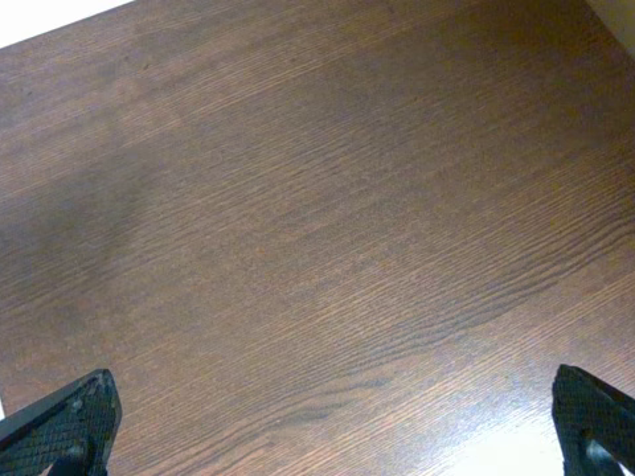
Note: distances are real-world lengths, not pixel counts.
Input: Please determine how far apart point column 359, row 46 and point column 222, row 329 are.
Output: 295 mm
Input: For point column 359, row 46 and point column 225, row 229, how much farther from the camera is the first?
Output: 57 mm
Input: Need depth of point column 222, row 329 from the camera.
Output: 338 mm
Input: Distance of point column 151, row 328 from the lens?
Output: 336 mm
